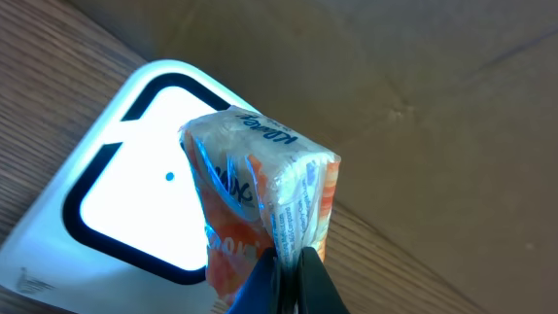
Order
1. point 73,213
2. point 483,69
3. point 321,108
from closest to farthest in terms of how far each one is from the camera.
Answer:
point 73,213
point 483,69
point 321,108

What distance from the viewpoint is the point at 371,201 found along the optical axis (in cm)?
31.8

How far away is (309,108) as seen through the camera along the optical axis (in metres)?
0.248

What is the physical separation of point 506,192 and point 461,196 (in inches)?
1.33

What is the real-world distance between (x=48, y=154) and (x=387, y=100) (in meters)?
0.217

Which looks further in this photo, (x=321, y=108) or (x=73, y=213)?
(x=321, y=108)

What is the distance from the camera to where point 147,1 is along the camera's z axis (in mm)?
221

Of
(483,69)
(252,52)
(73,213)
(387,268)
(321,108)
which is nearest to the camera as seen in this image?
(73,213)

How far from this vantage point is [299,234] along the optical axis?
0.283 feet

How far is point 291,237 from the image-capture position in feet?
0.277

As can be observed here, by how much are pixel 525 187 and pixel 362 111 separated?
0.464ft

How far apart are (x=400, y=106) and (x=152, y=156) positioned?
16.5 cm

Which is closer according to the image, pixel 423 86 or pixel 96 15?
pixel 423 86

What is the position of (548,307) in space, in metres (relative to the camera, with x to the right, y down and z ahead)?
(0.324, 0.181, 0.369)

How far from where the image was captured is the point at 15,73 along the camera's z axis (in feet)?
0.630

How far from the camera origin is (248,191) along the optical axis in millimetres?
91

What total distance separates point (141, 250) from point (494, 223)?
295mm

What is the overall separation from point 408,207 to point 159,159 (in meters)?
0.247

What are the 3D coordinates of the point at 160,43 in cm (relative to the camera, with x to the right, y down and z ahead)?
(-9.2, -8.9, 24.6)

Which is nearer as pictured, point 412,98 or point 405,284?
point 412,98

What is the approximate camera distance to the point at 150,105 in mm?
143

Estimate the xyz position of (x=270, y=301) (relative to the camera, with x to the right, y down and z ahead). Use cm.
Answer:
(-0.2, 2.9, 6.4)

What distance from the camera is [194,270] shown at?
14.9 cm
